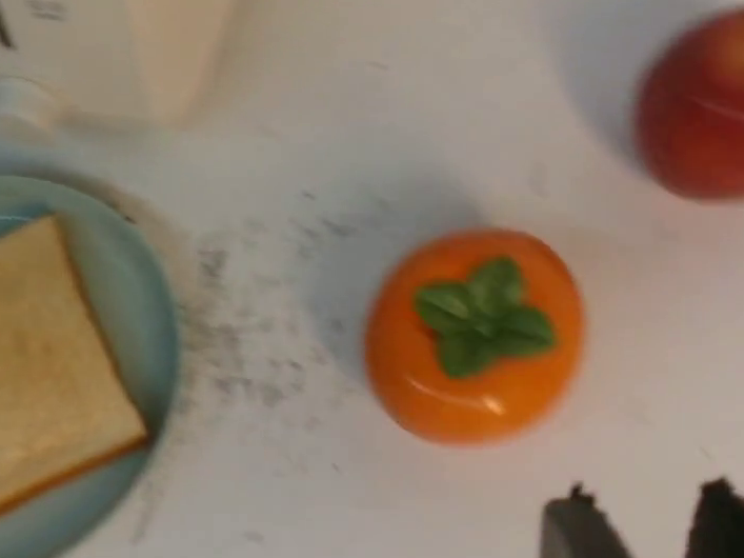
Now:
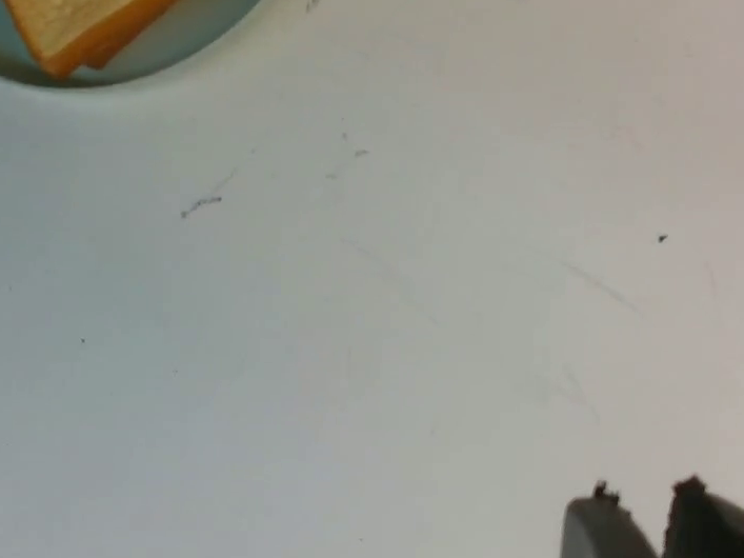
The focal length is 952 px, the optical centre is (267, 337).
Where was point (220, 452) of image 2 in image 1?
out of view
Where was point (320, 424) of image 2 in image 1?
out of view
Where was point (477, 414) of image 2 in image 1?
out of view
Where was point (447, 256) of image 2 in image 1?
out of view
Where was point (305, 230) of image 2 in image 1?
out of view
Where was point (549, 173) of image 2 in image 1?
out of view
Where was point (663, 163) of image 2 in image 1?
out of view
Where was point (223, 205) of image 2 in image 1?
out of view
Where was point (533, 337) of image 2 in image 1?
out of view
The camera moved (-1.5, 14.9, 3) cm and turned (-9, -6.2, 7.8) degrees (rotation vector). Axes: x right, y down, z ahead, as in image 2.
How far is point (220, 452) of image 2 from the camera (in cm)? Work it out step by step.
Match in image 1: out of view, so can't triangulate
Estimated depth ≈ 35.3 cm
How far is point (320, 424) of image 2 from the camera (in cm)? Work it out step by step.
Match in image 1: out of view, so can't triangulate
Estimated depth ≈ 34.6 cm
